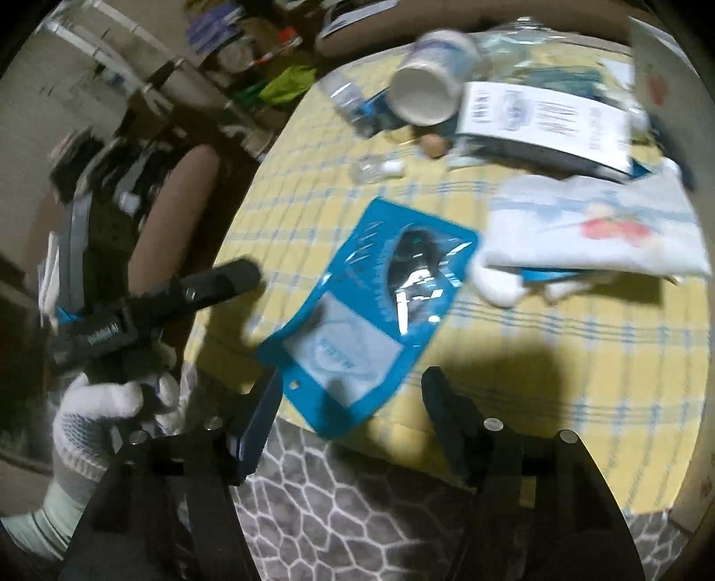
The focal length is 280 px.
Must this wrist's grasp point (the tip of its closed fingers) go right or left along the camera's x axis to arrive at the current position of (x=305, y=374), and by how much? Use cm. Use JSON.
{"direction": "left", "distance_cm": 3.5}

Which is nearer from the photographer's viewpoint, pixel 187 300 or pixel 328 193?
pixel 187 300

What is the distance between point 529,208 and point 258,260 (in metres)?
0.255

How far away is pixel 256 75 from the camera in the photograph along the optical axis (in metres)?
1.132

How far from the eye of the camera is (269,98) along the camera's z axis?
1.023 meters

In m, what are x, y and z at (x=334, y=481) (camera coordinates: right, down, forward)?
(-0.012, 0.128, 0.160)

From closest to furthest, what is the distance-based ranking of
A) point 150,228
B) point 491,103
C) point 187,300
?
point 187,300, point 491,103, point 150,228

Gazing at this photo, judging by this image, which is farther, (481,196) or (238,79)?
(238,79)

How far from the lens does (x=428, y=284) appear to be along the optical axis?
17.0cm

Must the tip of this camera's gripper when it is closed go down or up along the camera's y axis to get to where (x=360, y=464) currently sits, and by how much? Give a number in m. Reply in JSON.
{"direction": "down", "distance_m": 0.073}

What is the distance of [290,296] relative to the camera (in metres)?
0.238

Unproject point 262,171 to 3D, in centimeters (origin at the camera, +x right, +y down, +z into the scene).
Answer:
(-13.0, -18.5, 36.2)

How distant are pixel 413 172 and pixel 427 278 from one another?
10.7 centimetres

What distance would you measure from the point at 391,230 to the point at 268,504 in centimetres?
24.3

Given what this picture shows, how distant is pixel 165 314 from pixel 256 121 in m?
1.324

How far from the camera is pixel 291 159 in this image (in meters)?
0.333

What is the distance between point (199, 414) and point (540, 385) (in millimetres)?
315

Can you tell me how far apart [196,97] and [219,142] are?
750 mm

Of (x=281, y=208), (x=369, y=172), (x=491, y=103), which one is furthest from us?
(x=281, y=208)

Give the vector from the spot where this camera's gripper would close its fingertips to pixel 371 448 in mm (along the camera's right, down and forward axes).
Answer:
(12, 60, 27)

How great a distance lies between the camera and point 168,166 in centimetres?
68.5

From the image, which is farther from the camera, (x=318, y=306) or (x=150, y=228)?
(x=150, y=228)

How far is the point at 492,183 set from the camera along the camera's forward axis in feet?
0.572

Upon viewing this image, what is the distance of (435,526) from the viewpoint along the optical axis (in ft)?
0.383

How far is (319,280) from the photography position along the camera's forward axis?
22.4 centimetres

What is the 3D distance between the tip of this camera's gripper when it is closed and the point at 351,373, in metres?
0.053

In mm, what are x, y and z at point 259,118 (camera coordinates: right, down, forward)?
(-477, -928, 1154)
